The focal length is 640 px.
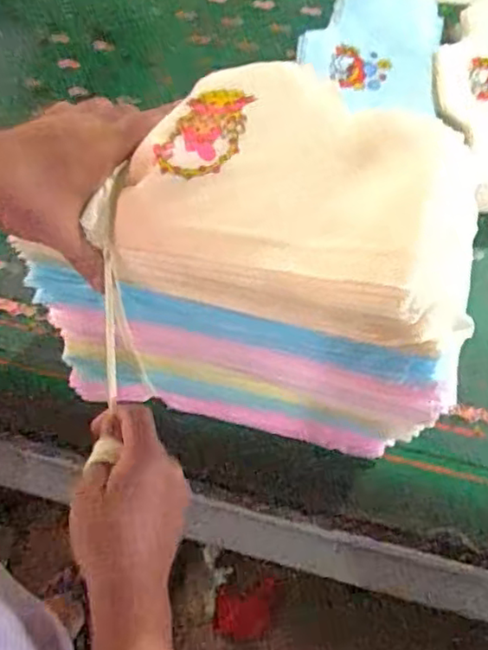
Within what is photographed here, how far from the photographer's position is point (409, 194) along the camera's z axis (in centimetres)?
36.7

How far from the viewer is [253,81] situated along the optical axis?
451mm

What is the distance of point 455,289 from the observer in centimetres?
38.1

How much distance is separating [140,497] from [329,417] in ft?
0.651

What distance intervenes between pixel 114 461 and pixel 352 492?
28.9cm

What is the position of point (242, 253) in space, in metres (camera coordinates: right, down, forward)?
(-0.001, -0.044, 0.384)

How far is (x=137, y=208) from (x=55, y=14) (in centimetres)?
69.0

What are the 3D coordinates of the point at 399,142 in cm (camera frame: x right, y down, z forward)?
(9.7, -11.5, 39.0)

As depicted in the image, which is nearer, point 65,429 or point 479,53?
point 65,429

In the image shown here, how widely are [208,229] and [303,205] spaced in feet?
0.202

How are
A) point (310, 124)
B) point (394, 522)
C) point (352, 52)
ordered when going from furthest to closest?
point (352, 52) > point (394, 522) > point (310, 124)

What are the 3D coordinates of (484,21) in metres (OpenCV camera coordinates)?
(0.343, -0.434, 0.880)

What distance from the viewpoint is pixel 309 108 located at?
42.7cm

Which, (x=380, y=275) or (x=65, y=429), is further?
(x=65, y=429)

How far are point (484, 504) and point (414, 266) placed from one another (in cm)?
40.3

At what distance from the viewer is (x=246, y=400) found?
2.019 feet

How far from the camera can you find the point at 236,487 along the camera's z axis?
68.7 centimetres

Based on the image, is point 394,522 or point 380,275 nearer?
point 380,275

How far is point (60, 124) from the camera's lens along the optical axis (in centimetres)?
46.2

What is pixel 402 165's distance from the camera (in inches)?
14.91

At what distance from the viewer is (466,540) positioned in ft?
2.125

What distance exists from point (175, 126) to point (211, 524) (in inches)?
16.02

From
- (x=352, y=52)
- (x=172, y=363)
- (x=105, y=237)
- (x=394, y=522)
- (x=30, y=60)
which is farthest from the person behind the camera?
(x=30, y=60)
